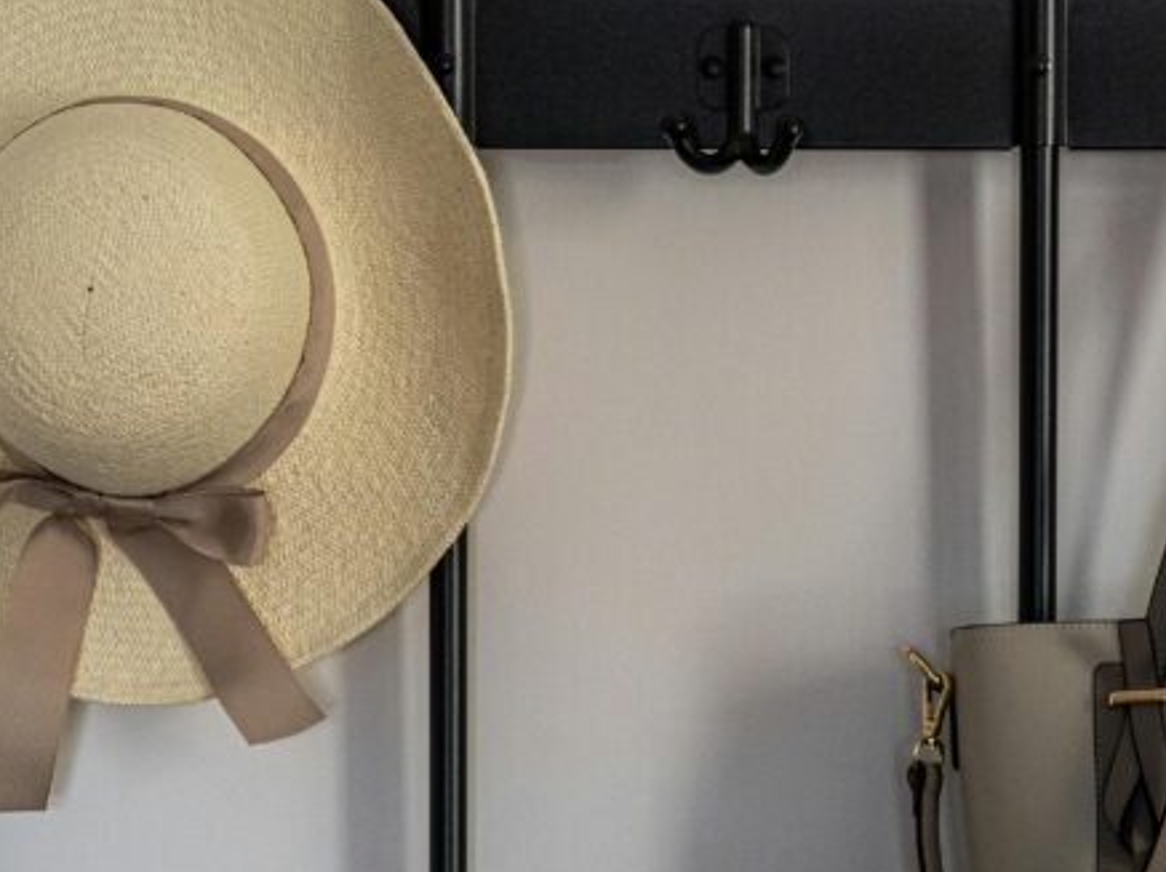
Query: What depth would a depth sensor at the camera report for the horizontal black bar at pixel (977, 65)?
[a] 0.7 meters
[b] 0.4 meters
[c] 1.3 meters
Result: c
Query: dist the beige ribbon bow at pixel (62, 609) to the horizontal black bar at pixel (977, 65)?
[a] 1.1 meters
[b] 2.2 meters
[c] 0.2 meters
[d] 0.5 meters
Result: d
Query: How far away from the viewer does the beige ribbon bow sit?
[a] 0.1 meters
[b] 0.3 meters
[c] 0.6 meters
[d] 1.2 meters
Result: d
Query: what is distance of the hat crown to the camera
[a] 2.1 meters
[b] 1.1 meters
[c] 4.0 meters
Result: b
